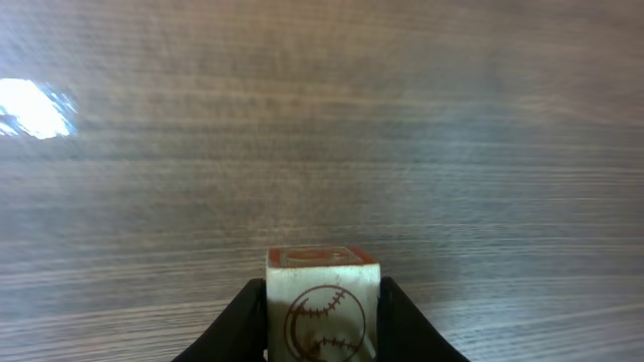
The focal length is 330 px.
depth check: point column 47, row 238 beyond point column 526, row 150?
no
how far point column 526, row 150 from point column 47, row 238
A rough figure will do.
9 inches
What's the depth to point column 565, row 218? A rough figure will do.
7 inches
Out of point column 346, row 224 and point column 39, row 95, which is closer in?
point column 39, row 95
